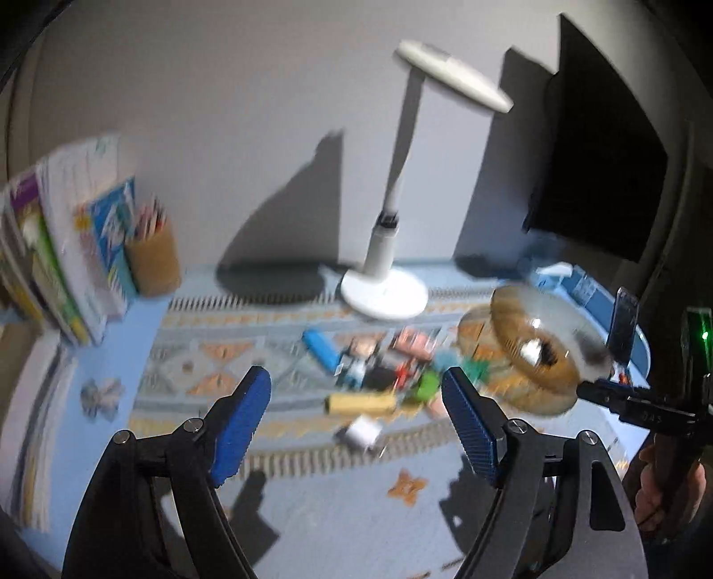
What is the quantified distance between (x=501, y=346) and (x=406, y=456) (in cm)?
21.1

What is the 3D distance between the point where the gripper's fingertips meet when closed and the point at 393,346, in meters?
0.277

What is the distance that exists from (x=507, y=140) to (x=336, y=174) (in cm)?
38.0

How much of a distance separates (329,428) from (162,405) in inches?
8.19

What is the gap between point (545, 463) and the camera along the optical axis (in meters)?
0.054

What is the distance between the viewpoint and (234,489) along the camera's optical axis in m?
0.203

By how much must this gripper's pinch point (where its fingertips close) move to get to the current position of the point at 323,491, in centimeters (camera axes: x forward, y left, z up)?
(8.9, 2.9, -15.7)

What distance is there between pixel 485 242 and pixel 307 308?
0.455 m

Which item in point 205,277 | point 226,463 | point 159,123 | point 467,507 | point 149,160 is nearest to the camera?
point 226,463

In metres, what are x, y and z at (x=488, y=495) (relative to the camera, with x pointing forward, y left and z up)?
(0.217, -0.151, -0.221)

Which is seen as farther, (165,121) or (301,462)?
(165,121)

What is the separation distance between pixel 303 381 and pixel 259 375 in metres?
0.239

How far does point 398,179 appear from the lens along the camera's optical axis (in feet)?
1.310

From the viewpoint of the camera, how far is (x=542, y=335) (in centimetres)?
45.7

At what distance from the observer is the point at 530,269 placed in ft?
2.039

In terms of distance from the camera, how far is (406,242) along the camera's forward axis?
1.829 feet

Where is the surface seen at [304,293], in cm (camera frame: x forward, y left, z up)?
(47.4, 8.5, 0.6)

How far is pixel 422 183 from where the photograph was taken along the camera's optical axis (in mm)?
482

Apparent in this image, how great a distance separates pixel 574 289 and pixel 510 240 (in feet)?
0.913

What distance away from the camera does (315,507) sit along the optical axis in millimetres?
203

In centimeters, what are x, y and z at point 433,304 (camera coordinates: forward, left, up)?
(49.8, -15.1, -1.4)

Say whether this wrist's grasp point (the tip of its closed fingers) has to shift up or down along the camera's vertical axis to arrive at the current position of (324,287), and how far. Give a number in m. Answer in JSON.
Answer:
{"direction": "up", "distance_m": 0.053}

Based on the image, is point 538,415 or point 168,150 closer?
point 538,415

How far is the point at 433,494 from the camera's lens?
22.3cm

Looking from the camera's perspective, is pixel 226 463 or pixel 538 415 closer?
pixel 226 463

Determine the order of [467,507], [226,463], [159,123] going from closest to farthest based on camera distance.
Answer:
[226,463] → [467,507] → [159,123]

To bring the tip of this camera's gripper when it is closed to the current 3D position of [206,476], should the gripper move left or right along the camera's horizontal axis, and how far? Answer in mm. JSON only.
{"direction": "left", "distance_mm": 37}
